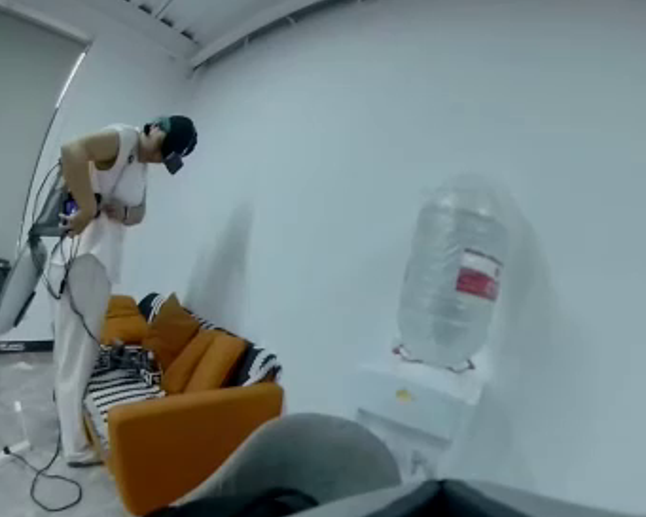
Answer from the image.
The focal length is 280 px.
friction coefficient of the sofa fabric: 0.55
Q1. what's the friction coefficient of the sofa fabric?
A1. the sofa fabric's friction coefficient is 0.55.

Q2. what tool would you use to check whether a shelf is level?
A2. a spirit level

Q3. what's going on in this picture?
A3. a person wearing a cap is looking down near an orange sofa in a white-walled room, with a big water bottle on a dispenser to the right.

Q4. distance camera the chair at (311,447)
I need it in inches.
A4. It's 17.2 inches away.

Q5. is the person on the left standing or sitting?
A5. standing up

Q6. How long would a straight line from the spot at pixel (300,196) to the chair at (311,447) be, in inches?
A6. approx 42.9 inches

